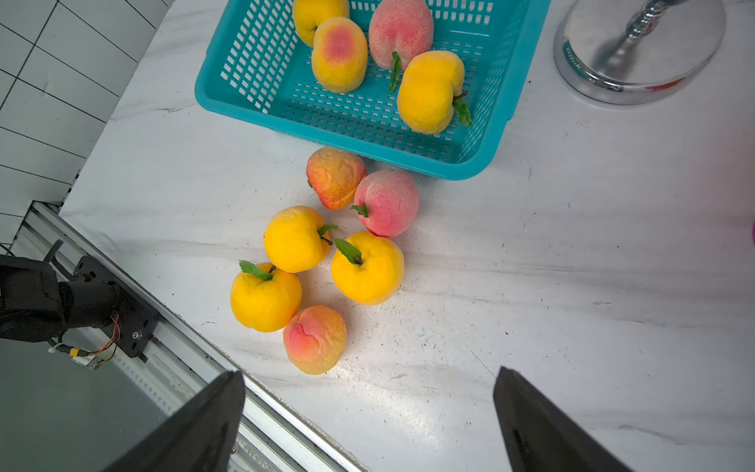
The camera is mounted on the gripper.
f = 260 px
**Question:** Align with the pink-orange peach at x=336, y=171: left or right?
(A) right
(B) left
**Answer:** B

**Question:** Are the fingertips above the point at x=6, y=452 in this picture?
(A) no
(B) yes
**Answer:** B

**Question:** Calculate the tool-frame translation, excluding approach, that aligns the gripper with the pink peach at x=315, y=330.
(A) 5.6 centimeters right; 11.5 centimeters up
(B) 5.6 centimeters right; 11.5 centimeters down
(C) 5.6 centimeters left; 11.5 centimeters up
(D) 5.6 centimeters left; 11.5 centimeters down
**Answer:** D

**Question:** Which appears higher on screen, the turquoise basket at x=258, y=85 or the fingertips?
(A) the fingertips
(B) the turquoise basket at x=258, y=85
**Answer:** B

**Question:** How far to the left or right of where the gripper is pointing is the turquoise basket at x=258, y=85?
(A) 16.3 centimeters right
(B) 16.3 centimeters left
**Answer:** B

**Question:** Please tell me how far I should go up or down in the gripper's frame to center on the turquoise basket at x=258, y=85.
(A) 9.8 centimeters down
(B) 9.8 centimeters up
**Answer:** B

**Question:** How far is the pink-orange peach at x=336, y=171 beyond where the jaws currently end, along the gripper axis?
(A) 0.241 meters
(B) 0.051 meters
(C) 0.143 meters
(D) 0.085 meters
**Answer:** A

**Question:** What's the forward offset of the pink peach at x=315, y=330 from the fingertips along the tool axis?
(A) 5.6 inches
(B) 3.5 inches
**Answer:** A

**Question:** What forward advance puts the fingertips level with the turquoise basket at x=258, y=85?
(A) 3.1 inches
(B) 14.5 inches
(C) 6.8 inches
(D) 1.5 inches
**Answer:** B

